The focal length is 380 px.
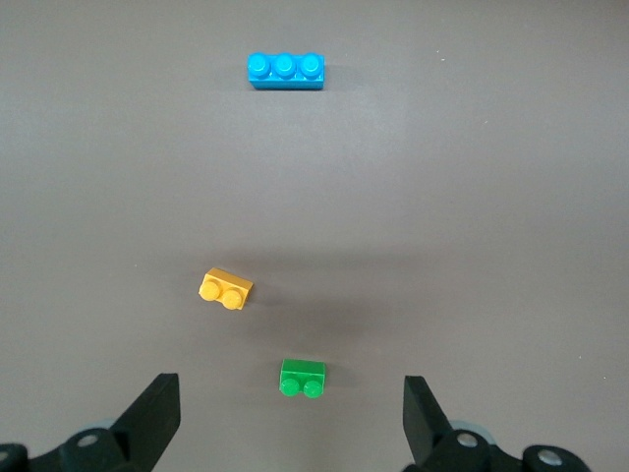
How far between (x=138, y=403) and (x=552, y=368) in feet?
2.061

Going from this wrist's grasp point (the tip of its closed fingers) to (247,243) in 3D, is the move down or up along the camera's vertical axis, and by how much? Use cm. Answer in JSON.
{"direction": "up", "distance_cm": 5.8}

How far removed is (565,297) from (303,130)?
453mm

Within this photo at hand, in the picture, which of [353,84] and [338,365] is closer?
[353,84]

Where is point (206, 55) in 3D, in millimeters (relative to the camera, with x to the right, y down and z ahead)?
(-146, -243, 499)

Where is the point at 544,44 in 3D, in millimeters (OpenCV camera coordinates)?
(301, -258, 499)

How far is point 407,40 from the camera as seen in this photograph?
19.58 inches

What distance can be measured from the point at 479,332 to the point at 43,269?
645 mm

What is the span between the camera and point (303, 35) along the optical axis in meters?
0.496

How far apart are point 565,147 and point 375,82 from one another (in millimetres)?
277

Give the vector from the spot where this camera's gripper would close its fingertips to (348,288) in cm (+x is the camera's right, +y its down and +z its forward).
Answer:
(5.5, 0.8, 38.9)

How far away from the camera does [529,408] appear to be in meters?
0.589

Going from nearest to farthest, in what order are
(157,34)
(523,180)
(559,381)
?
(157,34)
(523,180)
(559,381)

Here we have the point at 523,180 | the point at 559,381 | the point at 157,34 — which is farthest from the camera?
the point at 559,381

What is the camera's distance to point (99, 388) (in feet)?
1.899

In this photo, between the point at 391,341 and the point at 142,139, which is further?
the point at 391,341

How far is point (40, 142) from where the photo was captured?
516 mm

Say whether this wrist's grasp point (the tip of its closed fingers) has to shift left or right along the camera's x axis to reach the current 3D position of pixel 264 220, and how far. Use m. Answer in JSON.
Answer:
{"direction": "left", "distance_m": 0.064}

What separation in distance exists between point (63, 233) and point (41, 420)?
0.301 m

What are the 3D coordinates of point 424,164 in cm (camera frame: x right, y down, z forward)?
(14.7, -10.4, 52.4)

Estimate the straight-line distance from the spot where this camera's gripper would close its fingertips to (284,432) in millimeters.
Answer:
492

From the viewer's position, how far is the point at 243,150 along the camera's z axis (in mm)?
520

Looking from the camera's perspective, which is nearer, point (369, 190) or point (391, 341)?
point (369, 190)

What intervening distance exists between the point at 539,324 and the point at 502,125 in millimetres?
296

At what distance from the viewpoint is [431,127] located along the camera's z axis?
51.6cm

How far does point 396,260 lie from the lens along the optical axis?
0.547 m

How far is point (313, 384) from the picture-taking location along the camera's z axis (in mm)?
523
